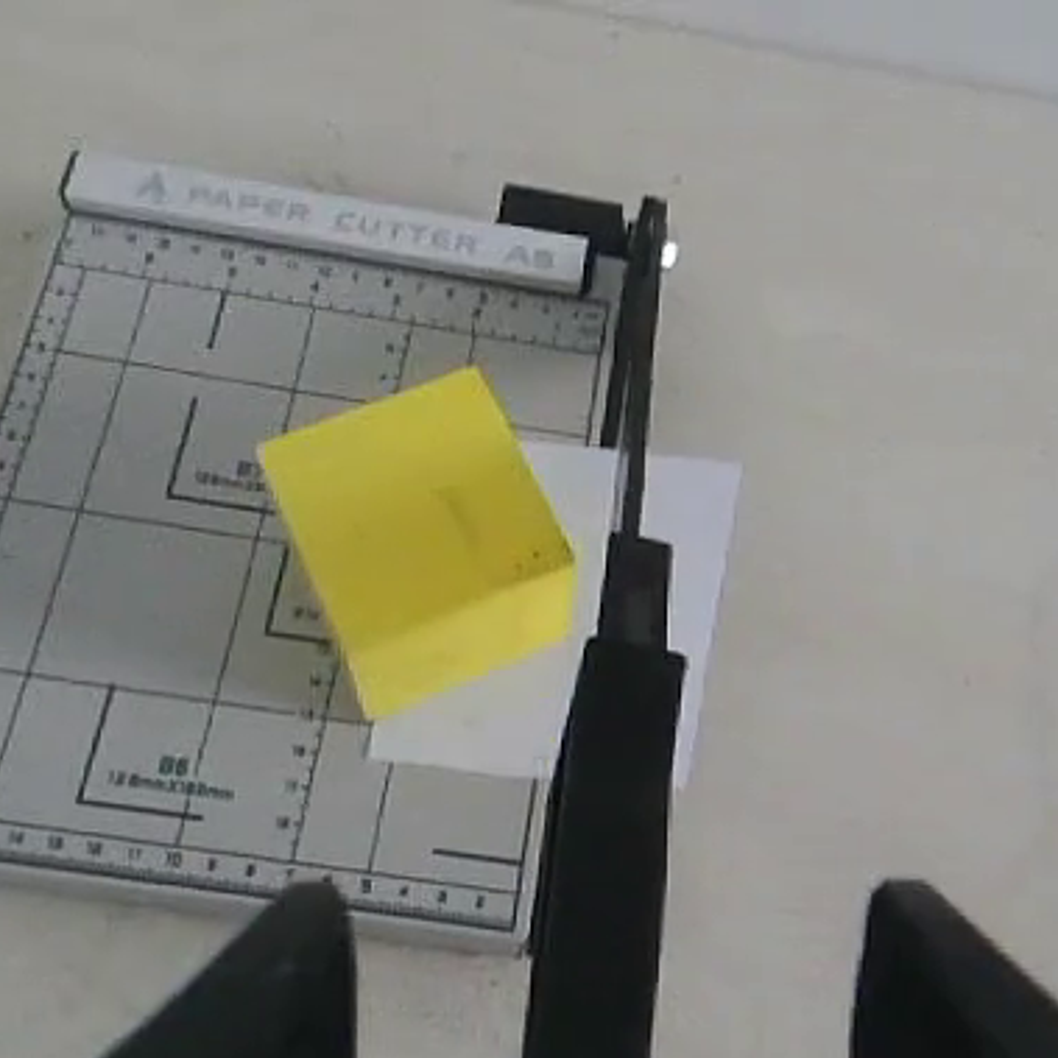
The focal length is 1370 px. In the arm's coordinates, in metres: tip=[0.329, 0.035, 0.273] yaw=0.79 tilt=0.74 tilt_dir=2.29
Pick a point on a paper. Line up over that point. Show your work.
Paper: pixel (495, 724)
Where the gripper would land: (562, 1050)
Error right in the image ≈ -0.014 m
Error up in the image ≈ 0.098 m
Image right, in the arm's axes = (cos(yaw), sin(yaw)) = (cos(0.79), sin(0.79)) = (0.704, 0.710)
Image up, in the arm's axes = (-sin(yaw), cos(yaw)) = (-0.710, 0.704)
Move = error right · image right + error up · image up = -0.014 · (0.704, 0.710) + 0.098 · (-0.710, 0.704) = (-0.079, 0.059) m
Goal = tip + move = (0.329, 0.035) + (-0.079, 0.059) = (0.250, 0.094) m
Distance to move = √((-0.079)² + 0.059²) = 0.099 m
Lined up already (within 0.02 m)? 0.099 ≥ 0.02, so no
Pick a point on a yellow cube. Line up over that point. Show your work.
Yellow cube: pixel (434, 545)
Where the gripper would land: (562, 1050)
Error right in the image ≈ -0.030 m
Error up in the image ≈ 0.125 m
Image right, in the arm's axes = (cos(yaw), sin(yaw)) = (cos(0.79), sin(0.79)) = (0.704, 0.710)
Image up, in the arm's axes = (-sin(yaw), cos(yaw)) = (-0.710, 0.704)
Move = error right · image right + error up · image up = -0.030 · (0.704, 0.710) + 0.125 · (-0.710, 0.704) = (-0.110, 0.067) m
Goal = tip + move = (0.329, 0.035) + (-0.110, 0.067) = (0.219, 0.102) m
Distance to move = √((-0.110)² + 0.067²) = 0.129 m
Lined up already (within 0.02 m)? 0.129 ≥ 0.02, so no
